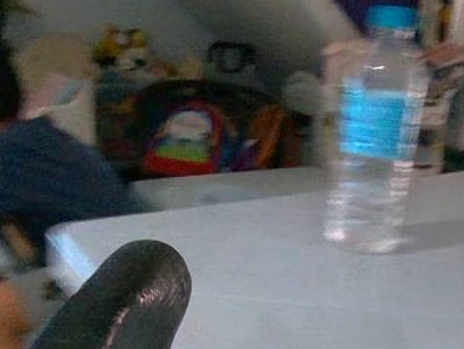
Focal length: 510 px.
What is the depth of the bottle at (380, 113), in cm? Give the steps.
Real span ≈ 21.0 cm
Opposite edges: (357, 251), (398, 6)
Span in the image = sqrt((398 - 357)^2 + (251 - 6)^2) = 248 px
Depth = focal length * real span / span in the image = 510 * 21.0 / 248 = 43.2 cm
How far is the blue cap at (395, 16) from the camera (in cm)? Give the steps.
Real span ≈ 4.0 cm
Opposite edges: (367, 16), (417, 16)
Span in the image = 417 - 367 = 50 px
Depth = focal length * real span / span in the image = 510 * 4.0 / 50 = 40.8 cm
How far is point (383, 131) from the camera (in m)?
0.423
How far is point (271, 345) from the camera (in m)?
0.309
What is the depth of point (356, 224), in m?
0.469
